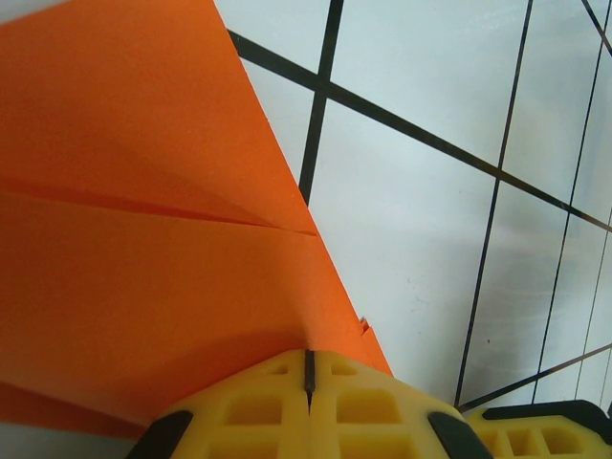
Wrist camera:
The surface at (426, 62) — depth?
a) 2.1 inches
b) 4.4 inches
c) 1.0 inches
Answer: b
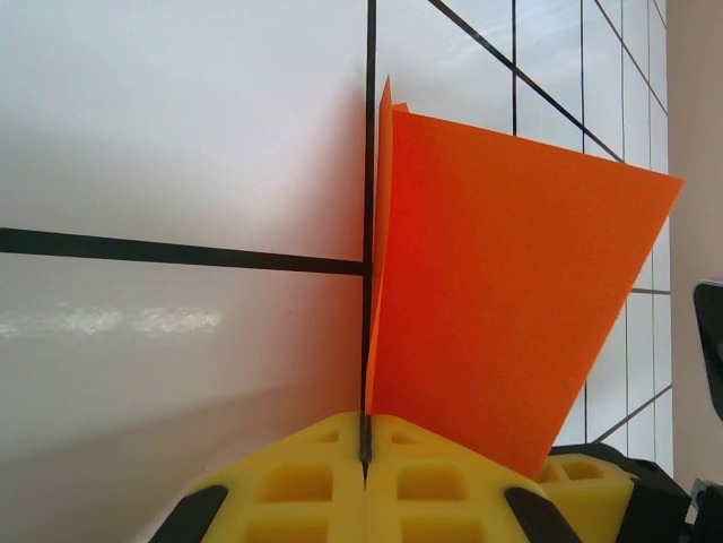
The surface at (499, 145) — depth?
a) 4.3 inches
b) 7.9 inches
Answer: a
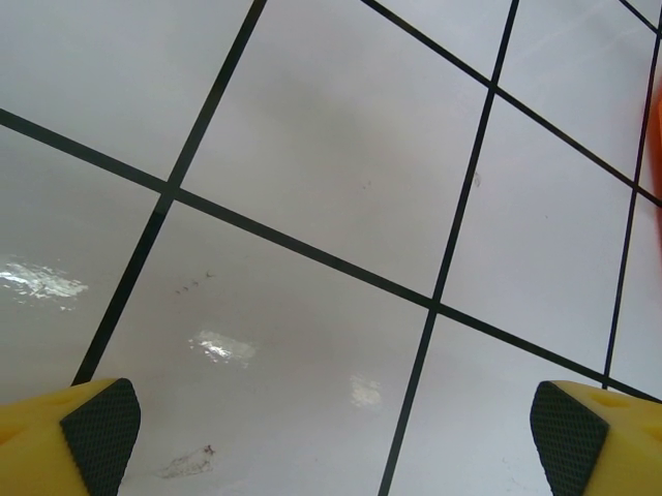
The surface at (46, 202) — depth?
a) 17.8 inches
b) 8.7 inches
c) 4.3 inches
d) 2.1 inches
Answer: c
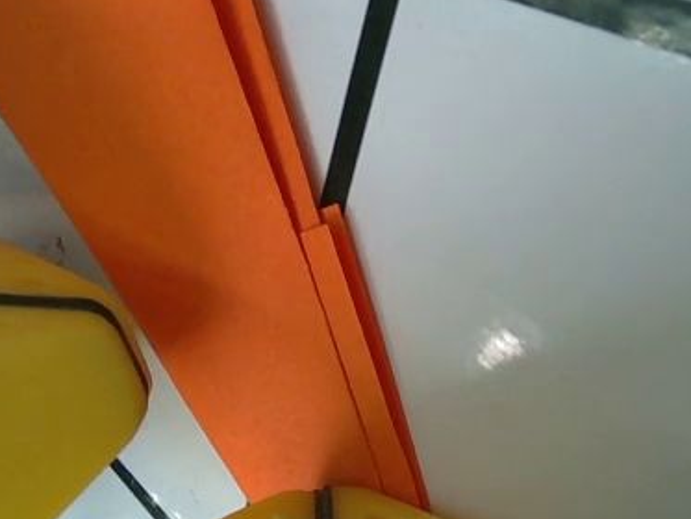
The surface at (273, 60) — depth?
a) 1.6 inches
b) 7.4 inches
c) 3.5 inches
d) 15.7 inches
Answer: c
